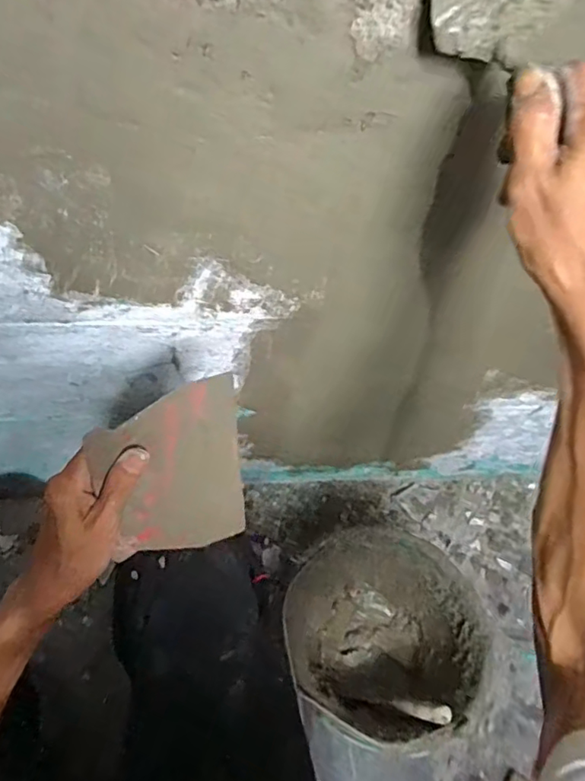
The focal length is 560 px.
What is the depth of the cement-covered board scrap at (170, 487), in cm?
48.6
